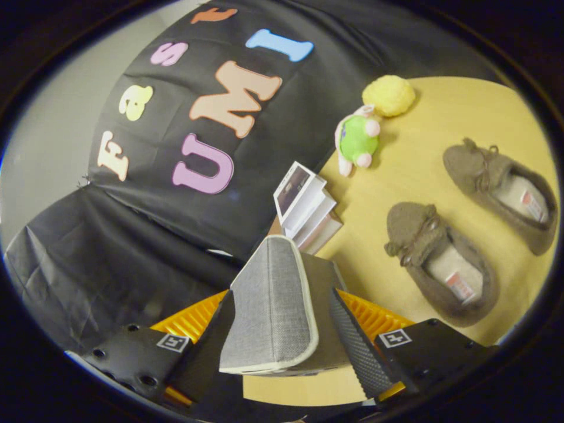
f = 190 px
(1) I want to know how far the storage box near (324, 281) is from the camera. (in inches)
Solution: Approximately 12.2 in.
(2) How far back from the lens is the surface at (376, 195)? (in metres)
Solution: Close to 0.400 m.
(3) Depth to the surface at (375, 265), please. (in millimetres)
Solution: 313 mm from the camera.
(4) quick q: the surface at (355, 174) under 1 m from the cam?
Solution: yep
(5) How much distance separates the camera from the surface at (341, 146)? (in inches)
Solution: I'd estimate 18.3 in.
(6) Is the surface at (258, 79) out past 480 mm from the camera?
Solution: yep
